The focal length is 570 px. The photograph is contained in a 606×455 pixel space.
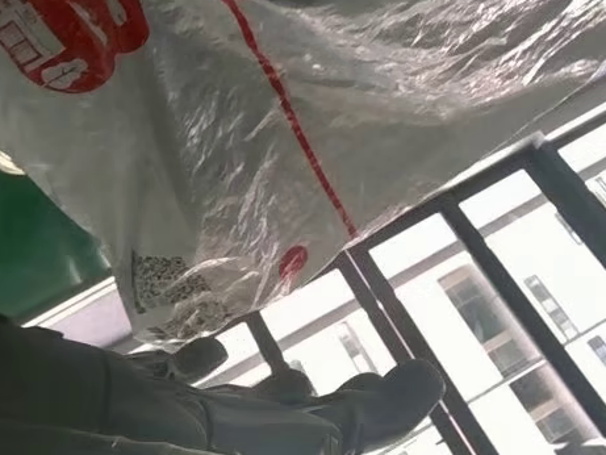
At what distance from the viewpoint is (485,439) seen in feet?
8.09

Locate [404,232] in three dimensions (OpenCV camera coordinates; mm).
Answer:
(521, 25, 2939)

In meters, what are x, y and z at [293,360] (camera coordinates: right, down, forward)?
(-0.044, 0.634, 2.675)

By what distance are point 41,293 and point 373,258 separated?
92.37 inches

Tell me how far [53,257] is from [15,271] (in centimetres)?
3.9

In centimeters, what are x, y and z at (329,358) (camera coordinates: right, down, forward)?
(12.4, 62.2, 268.0)

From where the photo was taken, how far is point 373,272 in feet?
9.29

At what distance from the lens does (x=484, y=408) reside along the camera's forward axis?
2525 mm

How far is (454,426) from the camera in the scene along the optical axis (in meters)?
2.50

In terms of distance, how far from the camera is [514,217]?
2874mm

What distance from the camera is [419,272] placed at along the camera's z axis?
2841mm

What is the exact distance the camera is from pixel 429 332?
106.49 inches

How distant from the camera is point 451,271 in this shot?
9.310 feet

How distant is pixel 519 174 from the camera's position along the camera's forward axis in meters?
3.00
